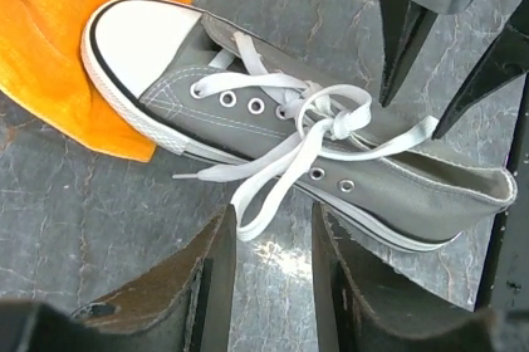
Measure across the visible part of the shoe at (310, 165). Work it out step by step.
True size ≈ 23.0 cm
Opposite edges: (83, 59), (456, 234)
Size in the image = sqrt((456 - 83)^2 + (234 - 59)^2) = 412 px
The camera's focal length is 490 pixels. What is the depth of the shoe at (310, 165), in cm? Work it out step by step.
Distance = focal length * true size / size in the image = 490 * 23.0 / 412 = 27.4 cm
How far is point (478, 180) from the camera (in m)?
0.263
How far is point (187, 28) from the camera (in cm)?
28.3
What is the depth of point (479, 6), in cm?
40.2
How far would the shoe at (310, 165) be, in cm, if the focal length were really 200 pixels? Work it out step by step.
Distance = focal length * true size / size in the image = 200 * 23.0 / 412 = 11.2 cm
